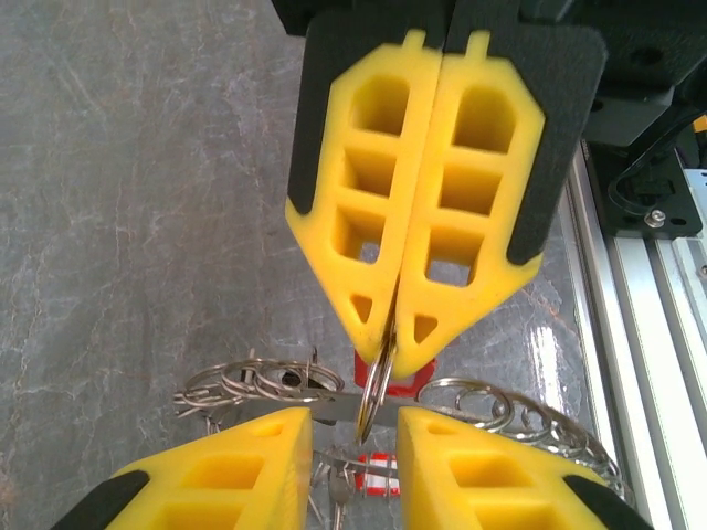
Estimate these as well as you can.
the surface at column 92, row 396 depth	29 cm
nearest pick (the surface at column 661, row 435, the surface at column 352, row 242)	the surface at column 352, row 242
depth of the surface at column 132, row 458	27 cm
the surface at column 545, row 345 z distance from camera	29 cm
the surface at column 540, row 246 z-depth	8 cm
